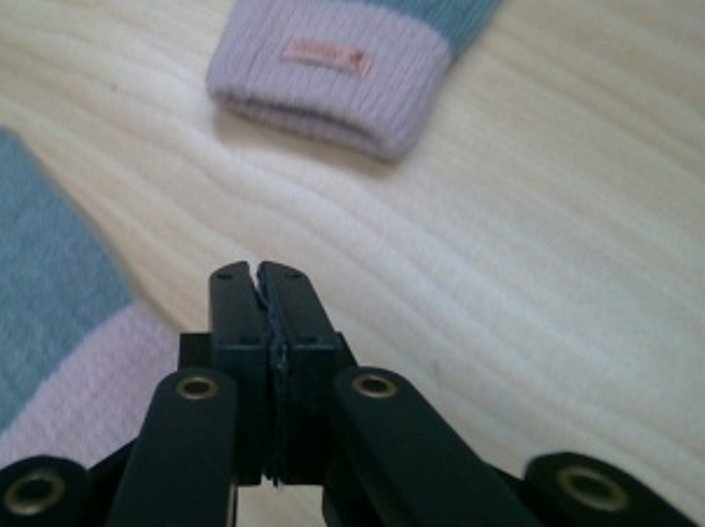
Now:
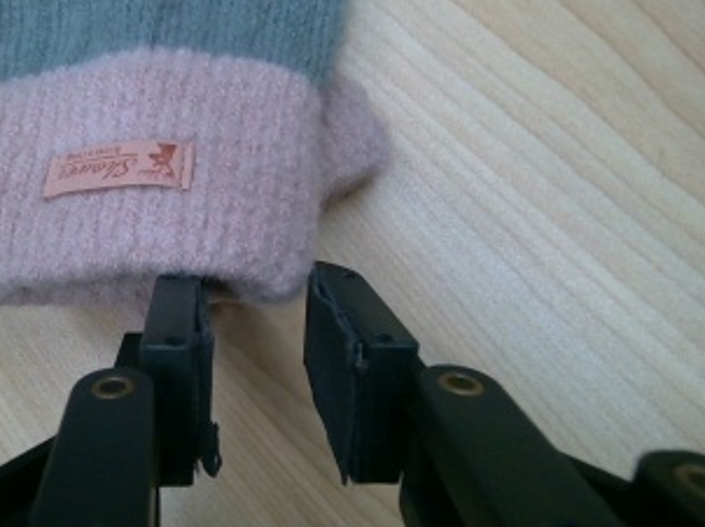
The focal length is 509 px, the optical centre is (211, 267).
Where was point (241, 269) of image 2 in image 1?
moved
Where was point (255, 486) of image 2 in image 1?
out of view
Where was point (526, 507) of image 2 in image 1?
on the gripper
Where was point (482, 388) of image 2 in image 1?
on the gripper
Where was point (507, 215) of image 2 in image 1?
hidden
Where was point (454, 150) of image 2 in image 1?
hidden
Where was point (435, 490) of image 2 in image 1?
on the gripper
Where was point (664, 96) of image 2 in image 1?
[428, 319]
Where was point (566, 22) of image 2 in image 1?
[350, 268]
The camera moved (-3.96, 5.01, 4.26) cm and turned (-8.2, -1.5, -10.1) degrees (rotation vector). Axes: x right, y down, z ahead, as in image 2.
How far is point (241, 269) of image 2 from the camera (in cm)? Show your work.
Same point in image 1: it moved, so can't triangulate
Depth ≈ 10.2 cm
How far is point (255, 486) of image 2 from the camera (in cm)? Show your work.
Same point in image 1: out of view, so can't triangulate
Depth ≈ 12.5 cm
